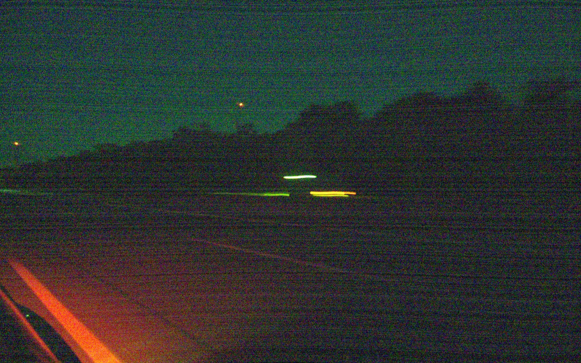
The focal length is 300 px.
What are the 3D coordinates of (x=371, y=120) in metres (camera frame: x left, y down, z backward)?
(-22.55, -15.38, -79.55)

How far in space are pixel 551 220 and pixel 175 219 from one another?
11867 millimetres

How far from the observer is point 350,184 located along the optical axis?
23.5 metres

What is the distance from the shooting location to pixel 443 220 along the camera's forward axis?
8.42m

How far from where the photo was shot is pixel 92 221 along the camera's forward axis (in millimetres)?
11853

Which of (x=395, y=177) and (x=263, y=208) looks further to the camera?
(x=395, y=177)

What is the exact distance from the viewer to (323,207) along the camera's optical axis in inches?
436

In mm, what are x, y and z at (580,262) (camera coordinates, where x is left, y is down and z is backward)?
(-5100, 1372, -5228)

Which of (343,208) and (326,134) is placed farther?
(326,134)

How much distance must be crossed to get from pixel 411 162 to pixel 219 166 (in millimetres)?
41390

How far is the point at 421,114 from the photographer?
65353mm

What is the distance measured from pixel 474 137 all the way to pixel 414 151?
7619 mm

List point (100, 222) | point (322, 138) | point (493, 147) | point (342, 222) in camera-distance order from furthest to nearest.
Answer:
point (322, 138) > point (493, 147) > point (100, 222) > point (342, 222)

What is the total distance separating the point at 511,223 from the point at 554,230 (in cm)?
79

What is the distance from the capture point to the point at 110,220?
39.7 feet

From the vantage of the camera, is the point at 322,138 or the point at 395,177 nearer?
the point at 395,177

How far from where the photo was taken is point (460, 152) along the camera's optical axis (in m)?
40.9

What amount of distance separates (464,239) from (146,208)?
1615 centimetres

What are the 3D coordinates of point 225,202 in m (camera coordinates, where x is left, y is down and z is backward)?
(2.96, 1.05, -14.87)

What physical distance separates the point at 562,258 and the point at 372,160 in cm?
4336

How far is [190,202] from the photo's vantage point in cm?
1694

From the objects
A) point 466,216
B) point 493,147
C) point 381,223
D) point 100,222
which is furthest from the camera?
point 493,147

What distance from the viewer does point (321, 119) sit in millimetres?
78915
